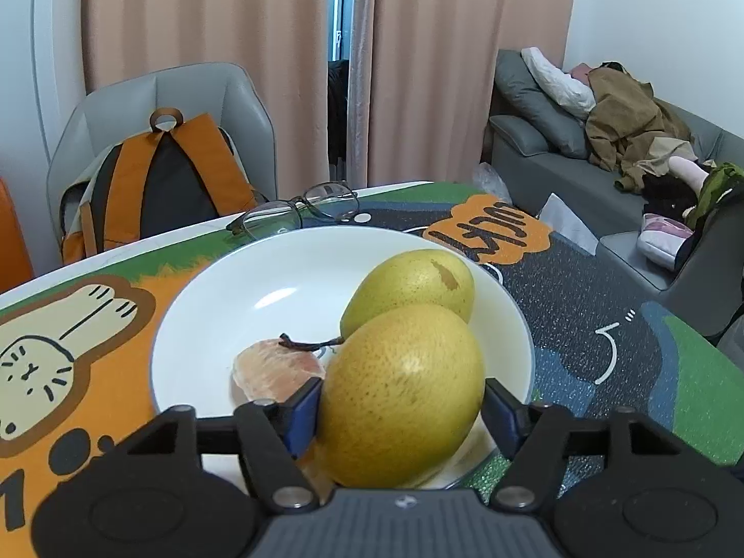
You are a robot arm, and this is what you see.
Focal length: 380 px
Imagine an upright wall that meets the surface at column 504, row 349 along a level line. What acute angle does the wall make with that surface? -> About 45 degrees
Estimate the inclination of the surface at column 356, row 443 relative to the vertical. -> About 34 degrees
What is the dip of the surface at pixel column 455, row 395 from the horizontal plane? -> About 48 degrees
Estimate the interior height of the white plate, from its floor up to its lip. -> About 3 cm
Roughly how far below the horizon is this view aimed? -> About 36 degrees
